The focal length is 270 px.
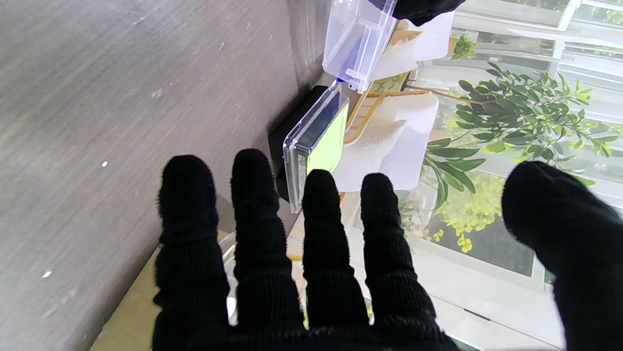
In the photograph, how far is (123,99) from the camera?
153 millimetres

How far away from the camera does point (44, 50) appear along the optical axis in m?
0.11

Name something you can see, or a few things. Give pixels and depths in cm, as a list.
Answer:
- green-lidded container [318, 141]: 32.9 cm

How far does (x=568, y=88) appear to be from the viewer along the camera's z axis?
2.122 ft

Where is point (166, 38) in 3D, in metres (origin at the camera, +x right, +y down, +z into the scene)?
(-0.094, -0.084, 0.164)

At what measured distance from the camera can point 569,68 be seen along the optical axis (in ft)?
2.25

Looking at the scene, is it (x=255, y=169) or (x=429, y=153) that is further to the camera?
(x=429, y=153)

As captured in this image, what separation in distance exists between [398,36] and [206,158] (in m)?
0.85

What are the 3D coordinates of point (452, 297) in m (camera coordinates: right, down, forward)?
(0.223, 0.206, 0.437)

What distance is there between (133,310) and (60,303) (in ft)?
0.17

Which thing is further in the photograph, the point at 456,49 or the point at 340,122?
the point at 456,49

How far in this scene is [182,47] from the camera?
177 mm

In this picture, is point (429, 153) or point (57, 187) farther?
point (429, 153)

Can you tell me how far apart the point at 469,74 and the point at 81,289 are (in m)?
0.85

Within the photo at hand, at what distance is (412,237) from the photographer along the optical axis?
1.611 ft

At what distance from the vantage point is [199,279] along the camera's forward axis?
78 millimetres

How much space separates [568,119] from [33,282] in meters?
0.87

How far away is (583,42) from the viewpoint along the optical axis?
739mm
